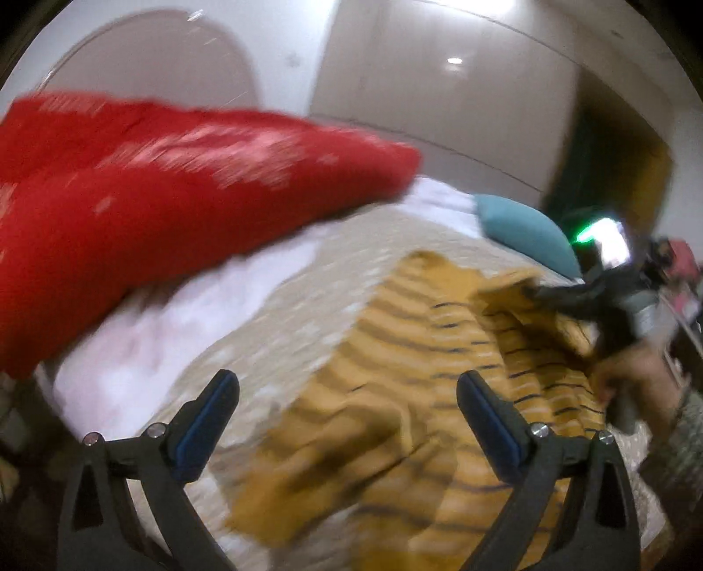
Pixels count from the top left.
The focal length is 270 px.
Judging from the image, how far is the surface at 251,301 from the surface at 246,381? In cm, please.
~12.5 centimeters
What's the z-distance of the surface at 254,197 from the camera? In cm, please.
~32.9 centimeters
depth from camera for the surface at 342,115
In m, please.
~1.897 meters
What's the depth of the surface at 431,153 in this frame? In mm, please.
~1866 millimeters
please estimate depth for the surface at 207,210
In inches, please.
~10.8 inches
